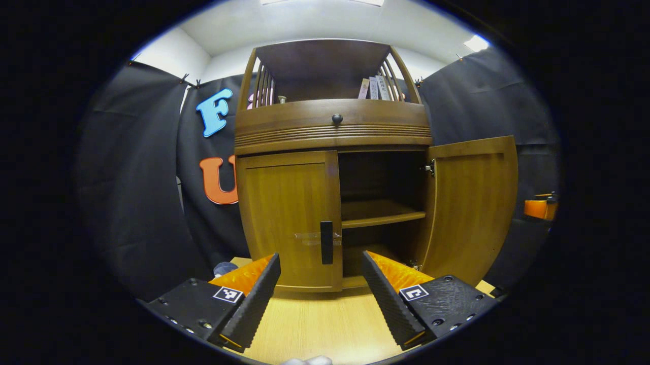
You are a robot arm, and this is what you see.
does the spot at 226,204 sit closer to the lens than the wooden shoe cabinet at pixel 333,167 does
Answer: no
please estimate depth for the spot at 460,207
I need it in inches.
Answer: 10.6
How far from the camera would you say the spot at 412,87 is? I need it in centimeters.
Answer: 36.4
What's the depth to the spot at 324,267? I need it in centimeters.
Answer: 39.9
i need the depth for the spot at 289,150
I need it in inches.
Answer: 14.7
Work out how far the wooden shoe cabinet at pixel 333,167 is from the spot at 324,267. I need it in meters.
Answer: 0.311
